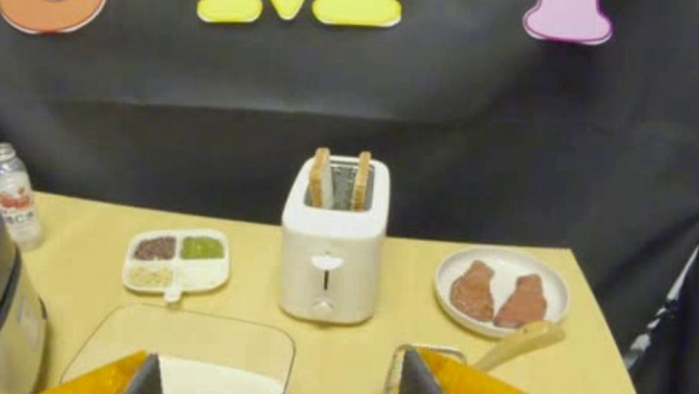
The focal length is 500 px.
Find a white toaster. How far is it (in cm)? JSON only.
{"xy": [327, 292], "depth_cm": 61.5}
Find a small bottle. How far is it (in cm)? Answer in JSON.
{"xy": [5, 169], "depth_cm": 70.6}
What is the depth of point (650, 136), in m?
0.78
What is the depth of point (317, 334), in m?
0.62
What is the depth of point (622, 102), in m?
0.78
